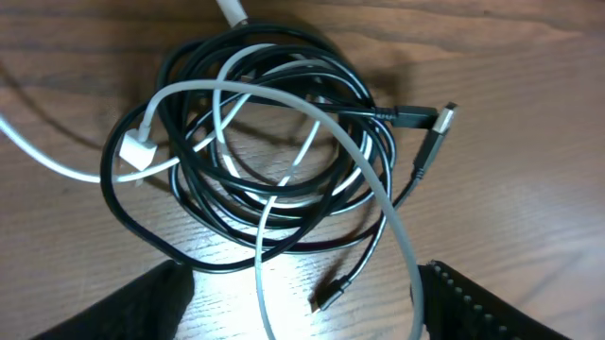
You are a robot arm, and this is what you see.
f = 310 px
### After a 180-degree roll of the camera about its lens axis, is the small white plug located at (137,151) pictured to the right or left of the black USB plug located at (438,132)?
right

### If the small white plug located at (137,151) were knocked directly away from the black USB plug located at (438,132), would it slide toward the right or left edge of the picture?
left

